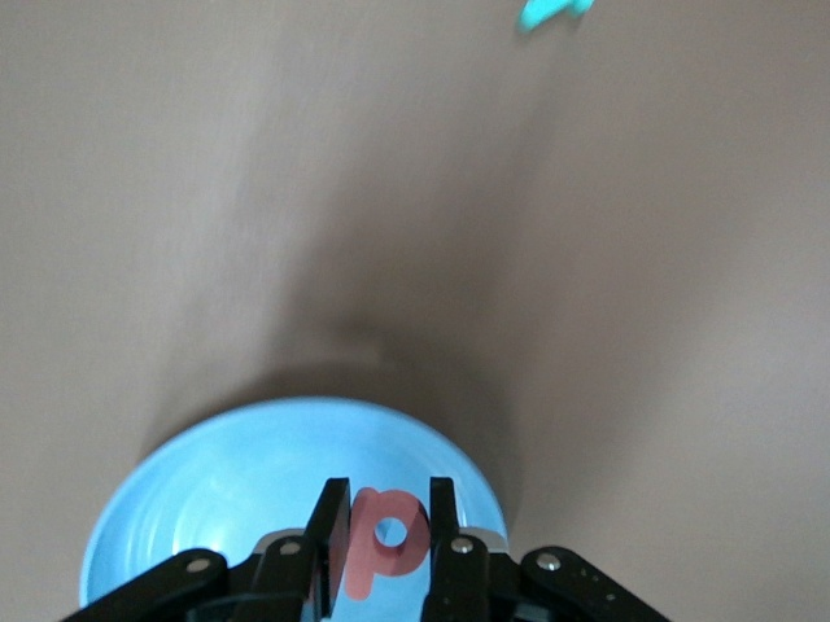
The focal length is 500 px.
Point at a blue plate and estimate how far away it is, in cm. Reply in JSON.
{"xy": [240, 478], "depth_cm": 23.9}
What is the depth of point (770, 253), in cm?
27.3
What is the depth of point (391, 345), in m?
0.247
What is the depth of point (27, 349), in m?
0.220
